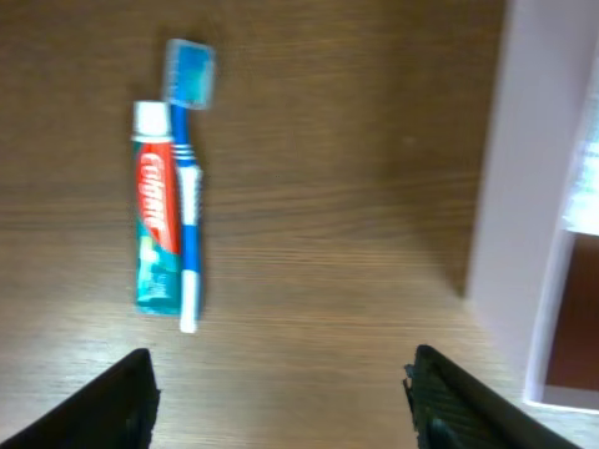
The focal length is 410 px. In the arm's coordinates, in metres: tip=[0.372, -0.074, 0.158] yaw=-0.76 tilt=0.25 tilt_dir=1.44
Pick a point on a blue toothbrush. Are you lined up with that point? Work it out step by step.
Blue toothbrush: at (190, 56)
Where the gripper would land: (324, 213)
Offset right in the picture ≈ -0.078 m
Offset up in the picture ≈ 0.090 m
Picture right, in the arm's axes = (cos(yaw), sin(yaw)) = (cos(-0.76), sin(-0.76)) = (0.725, -0.689)
Picture up, in the arm's axes = (-sin(yaw), cos(yaw)) = (0.689, 0.725)
Move = offset right × picture right + offset up × picture up = -0.078 × (0.725, -0.689) + 0.090 × (0.689, 0.725) = (0.005, 0.119) m
Goal = tip + move = (0.372, -0.074) + (0.005, 0.119) = (0.377, 0.045) m
Length of the move = √(0.005² + 0.119²) = 0.119 m
Lined up (within 0.02 m)? 0.119 ≥ 0.02, so no
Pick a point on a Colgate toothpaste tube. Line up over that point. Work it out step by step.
Colgate toothpaste tube: at (156, 213)
Where the gripper would land: (324, 213)
Offset right in the picture ≈ -0.102 m
Offset up in the picture ≈ 0.000 m
Picture right, in the arm's axes = (cos(yaw), sin(yaw)) = (cos(-0.76), sin(-0.76)) = (0.725, -0.689)
Picture up, in the arm's axes = (-sin(yaw), cos(yaw)) = (0.689, 0.725)
Move = offset right × picture right + offset up × picture up = -0.102 × (0.725, -0.689) + 0.000 × (0.689, 0.725) = (-0.074, 0.070) m
Goal = tip + move = (0.372, -0.074) + (-0.074, 0.070) = (0.298, -0.004) m
Length of the move = √((-0.074)² + 0.070²) = 0.102 m
Lined up before moving (within 0.02 m)? 0.102 ≥ 0.02, so no
